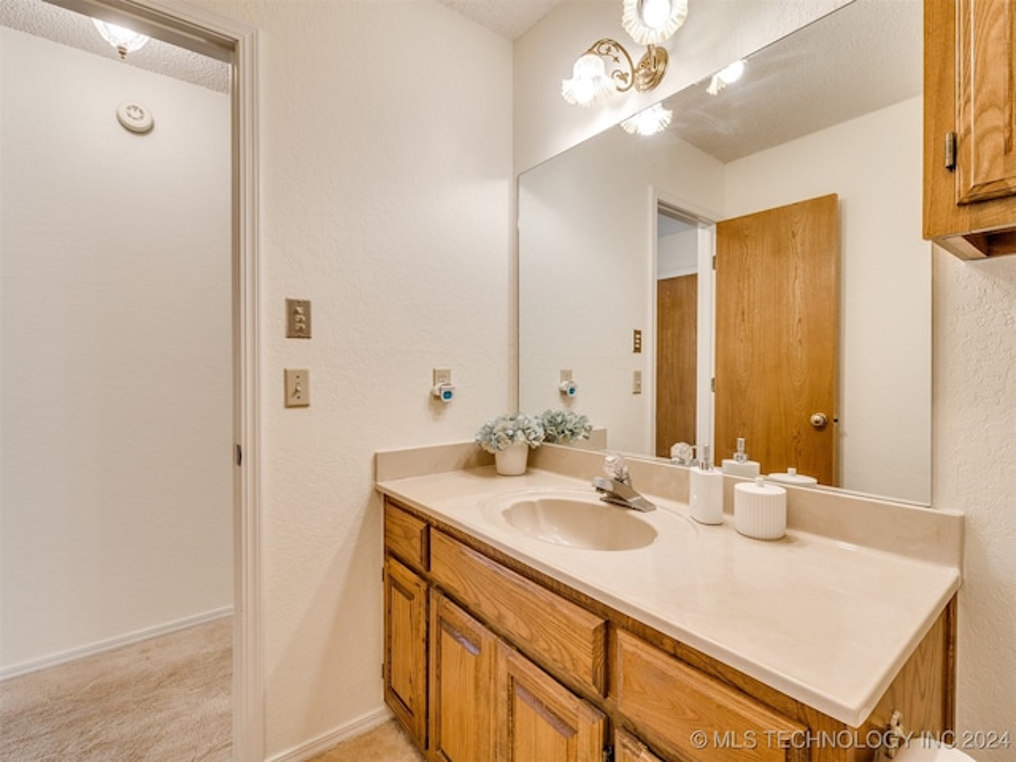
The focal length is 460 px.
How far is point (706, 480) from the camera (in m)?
1.076
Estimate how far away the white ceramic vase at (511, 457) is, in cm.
163.7
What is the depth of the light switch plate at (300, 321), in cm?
136.2
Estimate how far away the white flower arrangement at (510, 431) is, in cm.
162.1
